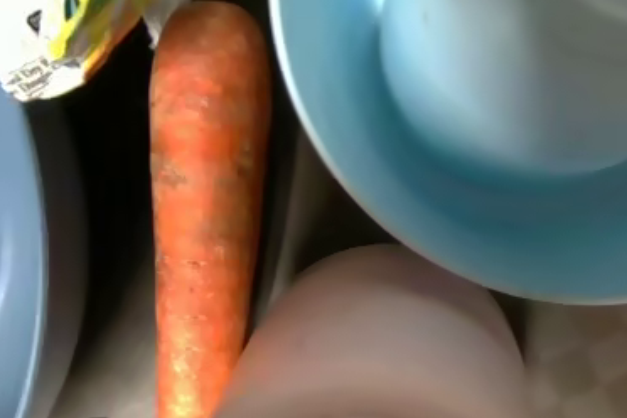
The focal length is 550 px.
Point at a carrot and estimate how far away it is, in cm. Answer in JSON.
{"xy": [211, 61], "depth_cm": 12.1}
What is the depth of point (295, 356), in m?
0.088
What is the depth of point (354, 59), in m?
0.121
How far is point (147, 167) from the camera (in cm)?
15.2
